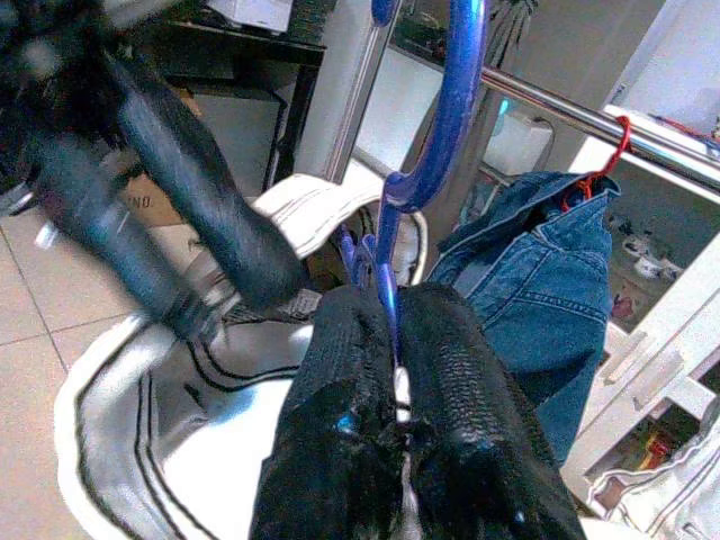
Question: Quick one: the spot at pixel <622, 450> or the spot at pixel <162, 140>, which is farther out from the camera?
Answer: The spot at pixel <622, 450>.

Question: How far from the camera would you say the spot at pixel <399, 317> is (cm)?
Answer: About 8.6 centimetres.

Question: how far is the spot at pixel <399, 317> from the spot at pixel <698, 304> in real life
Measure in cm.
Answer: About 93.6 centimetres.

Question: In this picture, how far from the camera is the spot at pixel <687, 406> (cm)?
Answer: About 82.3 centimetres.

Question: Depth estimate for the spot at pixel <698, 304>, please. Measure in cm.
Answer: About 80.4 centimetres.

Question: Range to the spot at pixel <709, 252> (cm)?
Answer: About 79.2 centimetres.

